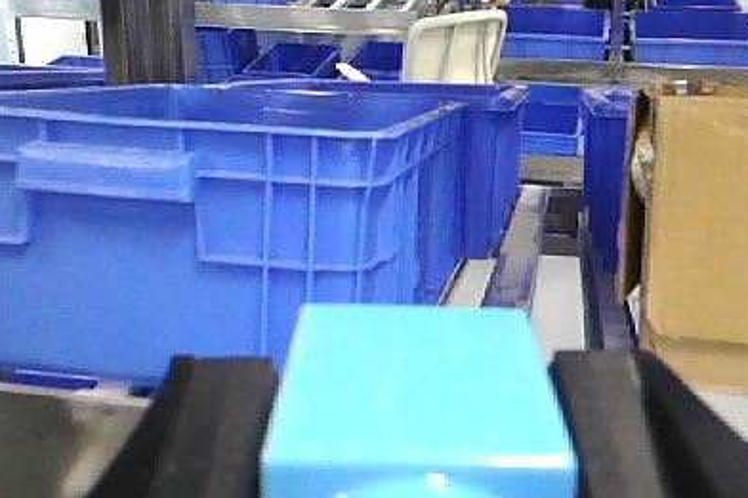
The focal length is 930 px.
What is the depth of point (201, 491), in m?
0.087
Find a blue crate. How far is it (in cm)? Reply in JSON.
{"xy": [252, 205], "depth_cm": 51.2}
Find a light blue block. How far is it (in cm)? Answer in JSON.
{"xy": [418, 472], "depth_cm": 9.0}
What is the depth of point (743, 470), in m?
0.088
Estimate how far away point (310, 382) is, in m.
0.102
